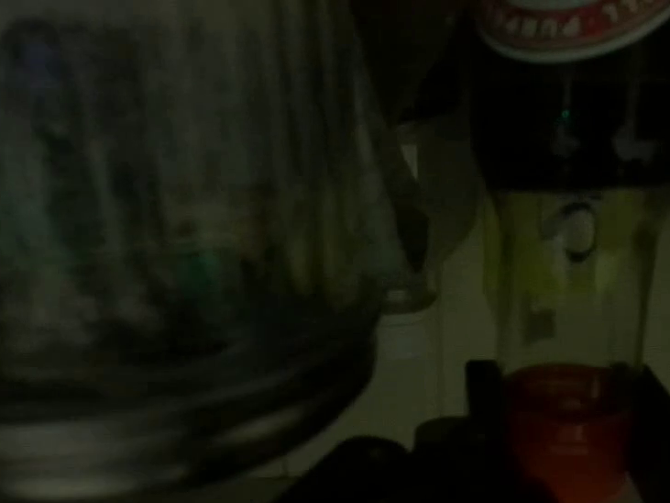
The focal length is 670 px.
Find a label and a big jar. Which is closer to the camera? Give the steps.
Label: pixel (578, 31), depth ≈ 11.3 cm
Big jar: pixel (114, 249), depth ≈ 7.6 cm
Depths: 7.6 < 11.3
Closer: big jar
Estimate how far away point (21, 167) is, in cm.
7.1
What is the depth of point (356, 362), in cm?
10.3
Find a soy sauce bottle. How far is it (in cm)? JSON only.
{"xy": [580, 229], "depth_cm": 13.0}
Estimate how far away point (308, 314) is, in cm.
9.5
